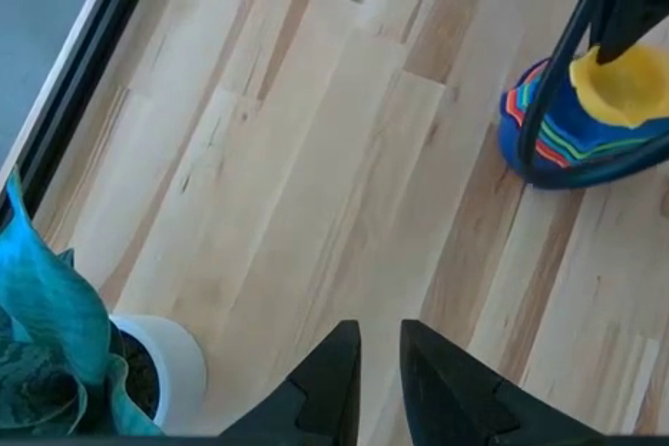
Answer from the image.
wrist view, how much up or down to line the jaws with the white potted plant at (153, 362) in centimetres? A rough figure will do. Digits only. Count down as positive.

+10

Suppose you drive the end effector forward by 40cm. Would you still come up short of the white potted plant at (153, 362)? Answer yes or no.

No.

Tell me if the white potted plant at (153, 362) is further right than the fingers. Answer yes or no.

No.

